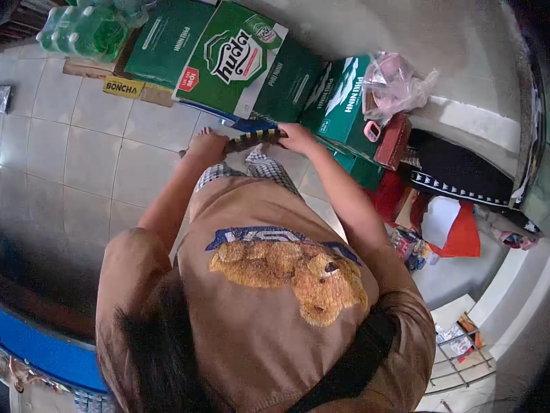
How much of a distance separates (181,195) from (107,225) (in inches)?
45.54

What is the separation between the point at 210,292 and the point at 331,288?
0.11 m

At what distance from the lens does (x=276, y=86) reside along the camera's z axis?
2.537 ft

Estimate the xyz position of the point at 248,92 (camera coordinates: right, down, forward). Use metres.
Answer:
(-0.074, -0.344, 0.562)

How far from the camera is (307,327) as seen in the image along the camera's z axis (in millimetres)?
153

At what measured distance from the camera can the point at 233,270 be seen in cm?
19.1

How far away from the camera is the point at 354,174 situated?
36.21 inches

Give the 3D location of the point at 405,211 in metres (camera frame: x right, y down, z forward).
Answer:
(0.630, 0.022, 0.877)

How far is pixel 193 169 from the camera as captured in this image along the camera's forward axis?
367mm

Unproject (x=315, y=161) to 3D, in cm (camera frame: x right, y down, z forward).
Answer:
(9.3, -10.4, 47.2)

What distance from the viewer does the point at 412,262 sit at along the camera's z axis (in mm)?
2137

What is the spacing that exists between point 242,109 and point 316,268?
1.762 ft

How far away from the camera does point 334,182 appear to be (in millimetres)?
428

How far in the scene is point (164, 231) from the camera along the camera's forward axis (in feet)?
0.95

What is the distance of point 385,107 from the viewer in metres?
0.55
